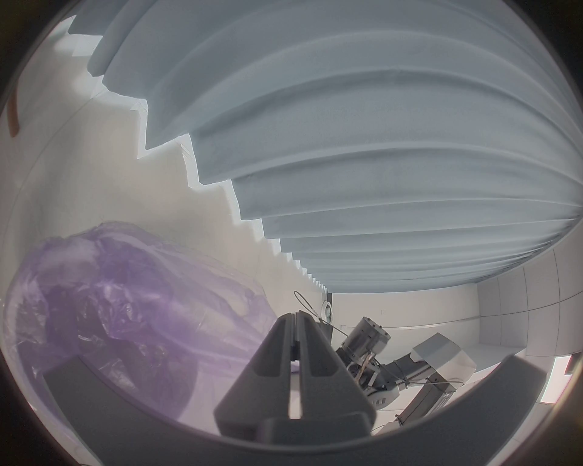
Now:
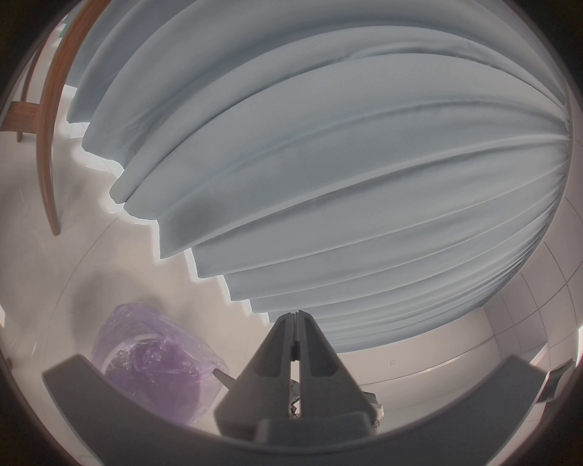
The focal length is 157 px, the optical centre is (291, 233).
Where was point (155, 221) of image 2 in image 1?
[143, 101]
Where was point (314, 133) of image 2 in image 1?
out of view
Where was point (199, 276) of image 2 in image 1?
[201, 181]
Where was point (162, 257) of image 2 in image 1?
[147, 147]
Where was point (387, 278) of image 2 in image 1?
[432, 215]
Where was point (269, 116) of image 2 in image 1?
out of view
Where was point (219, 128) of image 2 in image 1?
out of view
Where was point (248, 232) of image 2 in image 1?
[285, 107]
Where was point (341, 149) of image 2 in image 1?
out of view
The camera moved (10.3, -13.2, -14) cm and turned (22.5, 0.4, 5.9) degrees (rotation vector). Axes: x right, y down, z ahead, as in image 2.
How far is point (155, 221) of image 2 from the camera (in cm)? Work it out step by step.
Same point in image 1: (143, 101)
Lens distortion: too large to triangulate
Depth by eye: about 44.7 cm
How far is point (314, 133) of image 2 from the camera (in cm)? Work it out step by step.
Same point in image 1: out of view, so can't triangulate
Depth by eye: about 30.2 cm
